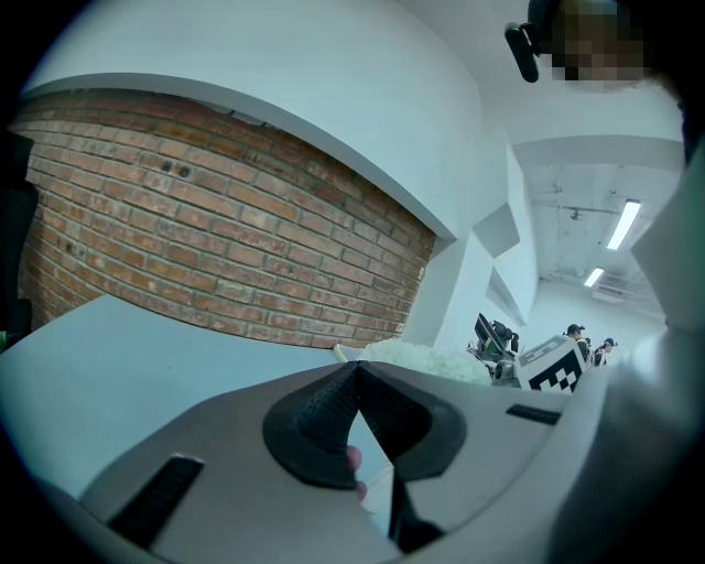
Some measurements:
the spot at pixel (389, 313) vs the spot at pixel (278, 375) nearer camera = the spot at pixel (278, 375)
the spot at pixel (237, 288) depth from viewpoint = 452 mm
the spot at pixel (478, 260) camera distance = 760 mm
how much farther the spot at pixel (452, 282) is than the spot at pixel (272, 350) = 216 mm
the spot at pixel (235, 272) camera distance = 442 mm
